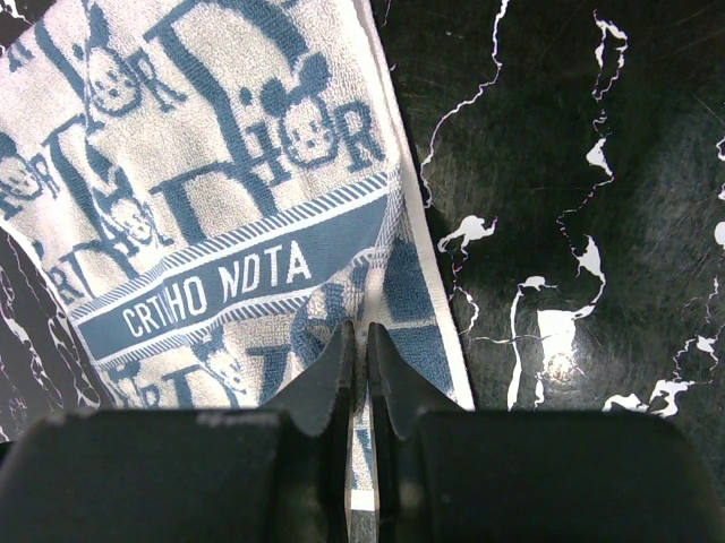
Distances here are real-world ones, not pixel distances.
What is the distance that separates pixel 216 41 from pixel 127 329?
171 millimetres

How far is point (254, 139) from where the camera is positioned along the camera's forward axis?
0.581 ft

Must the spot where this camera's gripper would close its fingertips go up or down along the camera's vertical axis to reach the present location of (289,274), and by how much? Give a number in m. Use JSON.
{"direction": "up", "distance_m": 0.020}

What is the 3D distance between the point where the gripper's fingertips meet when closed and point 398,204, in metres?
0.050

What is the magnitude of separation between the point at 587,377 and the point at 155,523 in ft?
0.547

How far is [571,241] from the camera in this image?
0.151m

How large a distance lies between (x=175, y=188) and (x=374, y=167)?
0.310ft

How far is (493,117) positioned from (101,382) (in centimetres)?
30.0

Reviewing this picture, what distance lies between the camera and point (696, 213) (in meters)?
0.134

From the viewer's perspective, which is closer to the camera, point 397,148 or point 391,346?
point 391,346

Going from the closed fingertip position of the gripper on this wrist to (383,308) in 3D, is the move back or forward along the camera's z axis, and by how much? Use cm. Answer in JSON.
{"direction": "forward", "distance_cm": 3.6}

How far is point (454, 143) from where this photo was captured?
0.156 meters

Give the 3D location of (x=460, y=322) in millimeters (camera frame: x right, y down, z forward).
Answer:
(37, 19, 178)

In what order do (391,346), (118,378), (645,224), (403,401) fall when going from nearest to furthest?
(403,401) < (391,346) < (645,224) < (118,378)

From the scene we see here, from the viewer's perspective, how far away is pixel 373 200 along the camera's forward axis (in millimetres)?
167

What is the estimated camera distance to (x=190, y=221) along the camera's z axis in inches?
7.93

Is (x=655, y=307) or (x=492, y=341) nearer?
(x=655, y=307)

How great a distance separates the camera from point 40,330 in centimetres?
31.3

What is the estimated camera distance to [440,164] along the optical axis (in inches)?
6.32

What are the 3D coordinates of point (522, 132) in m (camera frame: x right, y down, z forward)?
(0.052, -0.048, 0.146)

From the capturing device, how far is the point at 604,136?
0.137 meters

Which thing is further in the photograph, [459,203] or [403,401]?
[459,203]

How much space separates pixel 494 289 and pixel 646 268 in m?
0.050

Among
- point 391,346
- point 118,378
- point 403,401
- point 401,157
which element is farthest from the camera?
point 118,378

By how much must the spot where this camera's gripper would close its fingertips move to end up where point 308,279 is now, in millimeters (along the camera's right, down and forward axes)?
(-23, -18, 36)

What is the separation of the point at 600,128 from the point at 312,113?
98 millimetres

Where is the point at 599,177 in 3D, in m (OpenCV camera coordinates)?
(0.075, -0.032, 0.141)
